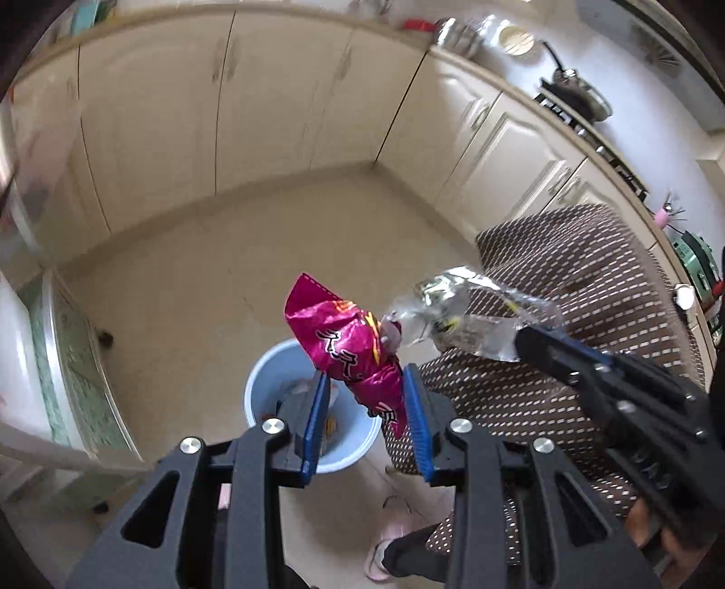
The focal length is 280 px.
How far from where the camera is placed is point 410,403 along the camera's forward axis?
9.8 centimetres

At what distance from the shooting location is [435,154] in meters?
1.12

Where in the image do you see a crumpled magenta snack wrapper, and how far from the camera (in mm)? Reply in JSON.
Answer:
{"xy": [349, 344], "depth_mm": 116}

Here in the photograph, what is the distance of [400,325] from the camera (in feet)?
0.46

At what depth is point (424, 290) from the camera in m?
0.16

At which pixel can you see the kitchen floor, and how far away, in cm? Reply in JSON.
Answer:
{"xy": [203, 271], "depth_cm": 79.0}

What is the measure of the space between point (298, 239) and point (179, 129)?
593 mm

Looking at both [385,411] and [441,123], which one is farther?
[441,123]

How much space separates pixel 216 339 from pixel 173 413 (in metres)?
0.25

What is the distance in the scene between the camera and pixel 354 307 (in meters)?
0.13

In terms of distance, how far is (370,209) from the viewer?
122.9 cm

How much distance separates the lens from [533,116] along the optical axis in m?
0.72

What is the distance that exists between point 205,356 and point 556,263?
797 mm

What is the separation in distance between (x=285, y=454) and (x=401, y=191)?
56.88 inches

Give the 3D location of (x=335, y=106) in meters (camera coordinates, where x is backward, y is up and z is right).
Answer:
(-0.890, 0.771, -0.115)

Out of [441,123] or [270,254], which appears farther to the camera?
[441,123]

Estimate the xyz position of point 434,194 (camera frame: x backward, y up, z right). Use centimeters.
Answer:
(-122.6, 51.8, 33.2)

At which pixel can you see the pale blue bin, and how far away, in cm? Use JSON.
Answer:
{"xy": [272, 362], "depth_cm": 48.0}

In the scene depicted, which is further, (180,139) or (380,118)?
(380,118)

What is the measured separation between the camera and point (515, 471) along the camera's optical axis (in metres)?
0.06
